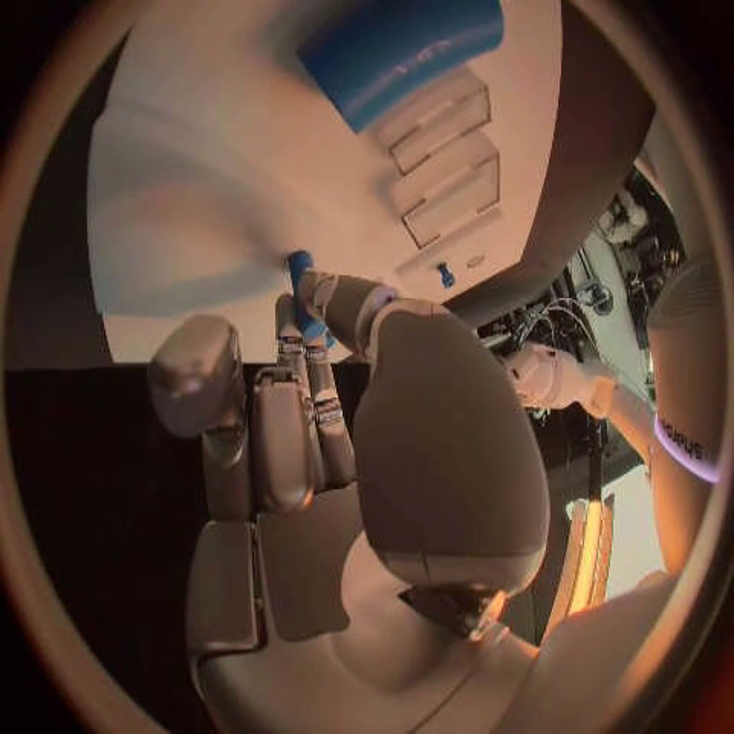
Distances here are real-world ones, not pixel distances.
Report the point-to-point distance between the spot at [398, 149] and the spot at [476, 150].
Straight line: 1.9 inches.
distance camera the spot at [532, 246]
Roughly 8.8 inches from the viewpoint.
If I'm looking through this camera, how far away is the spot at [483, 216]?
About 5.6 inches.
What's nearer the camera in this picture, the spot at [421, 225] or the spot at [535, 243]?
It looks like the spot at [421, 225] is nearer.
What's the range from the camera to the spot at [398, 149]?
The depth is 3.1 inches.
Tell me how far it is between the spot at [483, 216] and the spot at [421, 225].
About 2.8 inches, straight-line.
